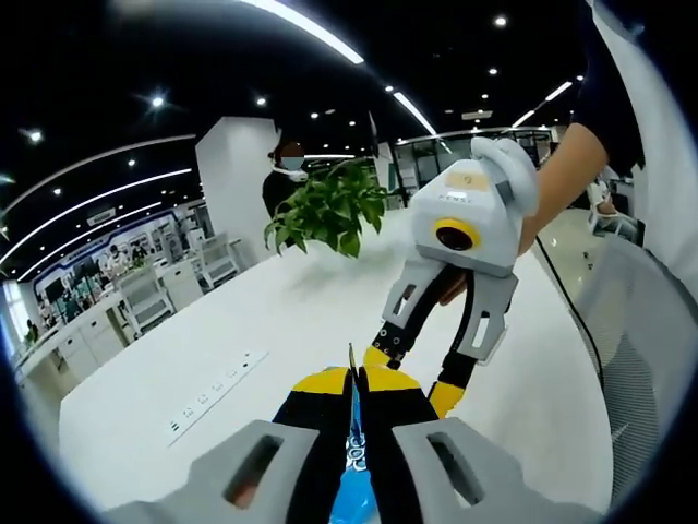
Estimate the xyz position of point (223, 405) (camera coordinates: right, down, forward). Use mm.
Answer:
(-215, 233, 279)

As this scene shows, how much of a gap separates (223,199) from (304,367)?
10.932 feet

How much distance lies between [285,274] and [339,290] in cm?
32.6

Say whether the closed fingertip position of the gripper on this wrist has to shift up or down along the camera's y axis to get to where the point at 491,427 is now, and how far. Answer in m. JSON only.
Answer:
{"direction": "down", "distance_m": 0.126}

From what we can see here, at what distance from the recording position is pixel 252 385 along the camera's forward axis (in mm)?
323

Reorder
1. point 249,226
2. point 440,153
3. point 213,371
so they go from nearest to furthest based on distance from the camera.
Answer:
point 213,371, point 249,226, point 440,153

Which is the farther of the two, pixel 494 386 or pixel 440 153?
pixel 440 153

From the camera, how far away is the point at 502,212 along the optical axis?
100mm

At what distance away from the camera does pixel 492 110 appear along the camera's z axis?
3932 millimetres

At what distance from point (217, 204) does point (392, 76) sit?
135.83 inches

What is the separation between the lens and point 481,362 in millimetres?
127

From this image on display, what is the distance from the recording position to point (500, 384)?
0.224m

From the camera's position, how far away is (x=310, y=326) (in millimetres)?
476

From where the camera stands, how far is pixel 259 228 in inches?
114.09

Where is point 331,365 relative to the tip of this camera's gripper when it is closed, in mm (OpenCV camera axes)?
(-41, 109, 235)

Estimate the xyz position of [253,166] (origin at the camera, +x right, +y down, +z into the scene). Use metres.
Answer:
(-1.469, -1.412, 2.937)

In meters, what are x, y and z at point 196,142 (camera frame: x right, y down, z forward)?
(-2.677, -2.053, 2.847)

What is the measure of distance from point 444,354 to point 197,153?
4.283m

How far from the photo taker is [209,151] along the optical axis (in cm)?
274.7

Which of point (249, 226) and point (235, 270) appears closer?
point (235, 270)

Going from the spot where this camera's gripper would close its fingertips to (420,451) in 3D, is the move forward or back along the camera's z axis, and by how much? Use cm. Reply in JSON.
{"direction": "back", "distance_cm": 7.2}

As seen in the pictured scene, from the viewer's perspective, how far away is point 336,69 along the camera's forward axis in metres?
2.412

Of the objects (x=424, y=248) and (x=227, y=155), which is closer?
(x=424, y=248)

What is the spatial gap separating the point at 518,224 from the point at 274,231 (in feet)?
2.119

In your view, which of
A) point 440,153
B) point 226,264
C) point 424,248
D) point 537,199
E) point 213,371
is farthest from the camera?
point 440,153

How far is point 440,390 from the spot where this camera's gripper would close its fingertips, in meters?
0.059

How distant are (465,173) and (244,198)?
3215 millimetres
